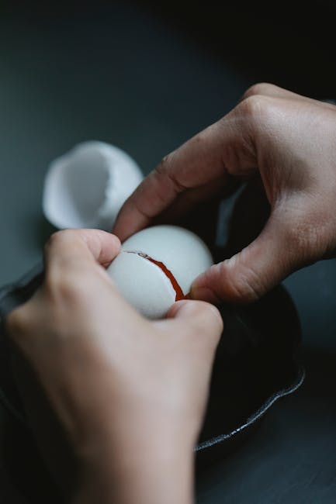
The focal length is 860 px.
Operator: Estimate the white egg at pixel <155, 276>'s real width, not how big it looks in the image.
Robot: ~47 millimeters
